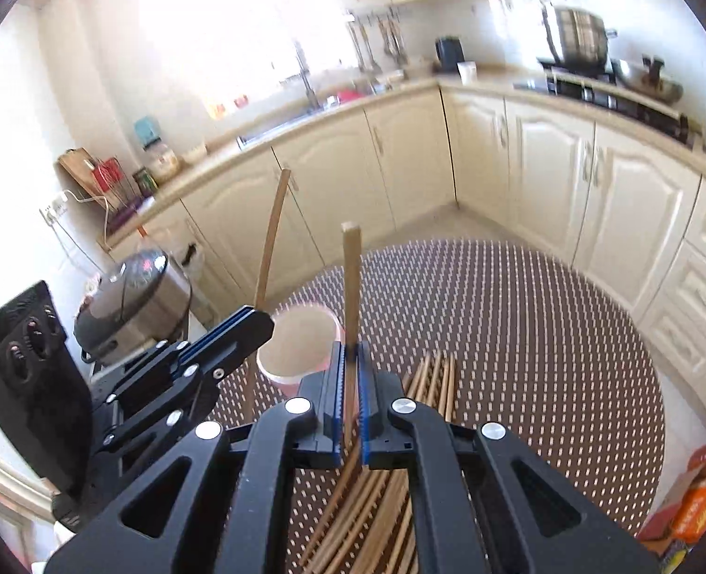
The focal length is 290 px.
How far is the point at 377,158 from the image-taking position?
49.53 inches

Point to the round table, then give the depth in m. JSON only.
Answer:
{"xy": [536, 326], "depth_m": 0.299}

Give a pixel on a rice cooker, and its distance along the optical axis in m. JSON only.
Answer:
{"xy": [128, 289], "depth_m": 0.520}

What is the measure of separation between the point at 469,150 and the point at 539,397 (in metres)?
1.353

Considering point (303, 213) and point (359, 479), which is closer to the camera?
point (359, 479)

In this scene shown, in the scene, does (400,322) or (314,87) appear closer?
(400,322)

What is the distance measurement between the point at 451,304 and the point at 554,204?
97.8 cm

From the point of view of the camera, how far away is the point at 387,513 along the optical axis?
208 mm

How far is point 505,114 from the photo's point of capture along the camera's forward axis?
0.911 meters

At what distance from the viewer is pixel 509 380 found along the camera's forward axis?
0.268m

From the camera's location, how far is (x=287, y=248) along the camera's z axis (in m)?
1.339

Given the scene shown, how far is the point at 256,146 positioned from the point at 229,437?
3.869ft

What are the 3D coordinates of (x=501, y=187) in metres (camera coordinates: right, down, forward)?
(0.716, -0.474, 1.196)

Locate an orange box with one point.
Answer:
(697, 498)

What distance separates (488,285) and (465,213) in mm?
1381

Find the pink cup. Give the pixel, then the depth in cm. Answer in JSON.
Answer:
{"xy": [301, 349], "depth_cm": 26.6}

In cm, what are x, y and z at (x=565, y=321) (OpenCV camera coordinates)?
(26.7, 4.5, 28.8)

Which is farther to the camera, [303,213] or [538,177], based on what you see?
[303,213]

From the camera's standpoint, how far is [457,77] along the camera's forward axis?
3.929ft

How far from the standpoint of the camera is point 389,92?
43.50 inches

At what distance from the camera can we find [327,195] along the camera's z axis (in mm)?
1268
